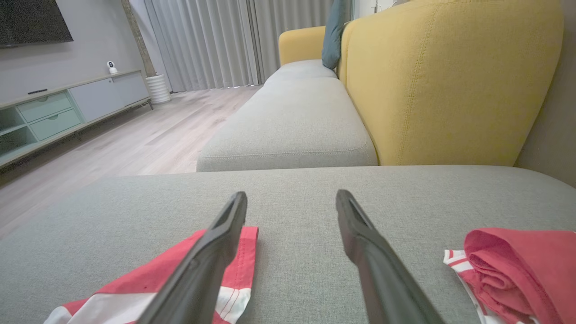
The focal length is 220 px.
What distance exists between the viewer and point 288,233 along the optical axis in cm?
30.5

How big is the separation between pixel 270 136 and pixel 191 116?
2060mm

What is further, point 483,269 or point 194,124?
point 194,124

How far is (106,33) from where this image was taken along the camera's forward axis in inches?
101.59

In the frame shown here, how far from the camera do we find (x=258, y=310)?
0.742ft

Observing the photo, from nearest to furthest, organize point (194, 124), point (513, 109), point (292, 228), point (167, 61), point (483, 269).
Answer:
point (483, 269) < point (292, 228) < point (513, 109) < point (194, 124) < point (167, 61)

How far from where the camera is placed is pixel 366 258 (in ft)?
0.241

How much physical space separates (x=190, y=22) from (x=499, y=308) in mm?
4343

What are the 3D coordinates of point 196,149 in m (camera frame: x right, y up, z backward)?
(-0.662, 0.222, -1.603)

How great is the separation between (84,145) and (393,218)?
2.670 metres

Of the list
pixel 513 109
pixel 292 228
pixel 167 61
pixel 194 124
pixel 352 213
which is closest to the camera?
pixel 352 213

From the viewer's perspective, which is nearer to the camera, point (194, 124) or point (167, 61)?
point (194, 124)

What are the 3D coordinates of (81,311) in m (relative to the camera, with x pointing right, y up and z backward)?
(-0.186, -0.119, -0.189)

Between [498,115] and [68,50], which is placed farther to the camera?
[68,50]

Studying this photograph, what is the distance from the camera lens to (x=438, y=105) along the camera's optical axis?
1.530ft

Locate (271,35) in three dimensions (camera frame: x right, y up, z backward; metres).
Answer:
(-0.256, 2.169, -3.301)

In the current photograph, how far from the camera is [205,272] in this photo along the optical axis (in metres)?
0.068

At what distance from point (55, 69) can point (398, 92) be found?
10.099ft

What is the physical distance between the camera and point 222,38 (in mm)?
3379

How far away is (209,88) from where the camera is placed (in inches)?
150.36

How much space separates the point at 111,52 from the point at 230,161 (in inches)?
126.88

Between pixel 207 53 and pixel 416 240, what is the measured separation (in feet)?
13.546

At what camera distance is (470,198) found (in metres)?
0.335
